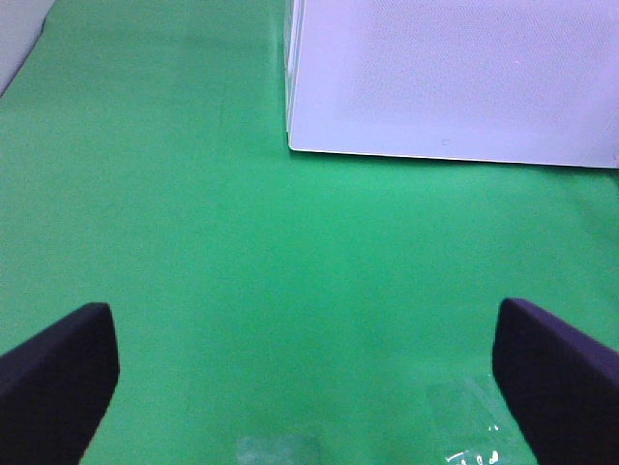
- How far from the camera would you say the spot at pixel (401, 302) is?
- 41.6 centimetres.
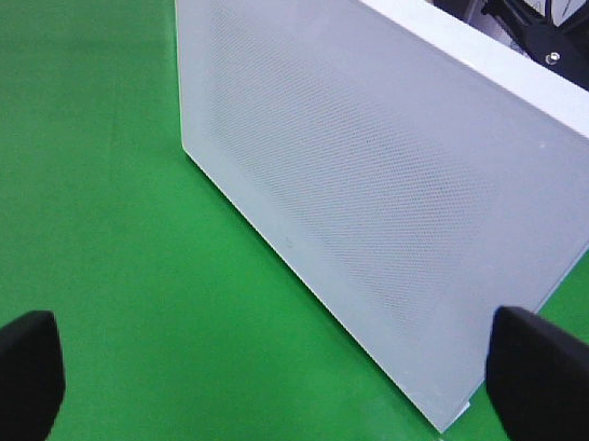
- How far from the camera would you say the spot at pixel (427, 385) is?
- 34.2 centimetres.
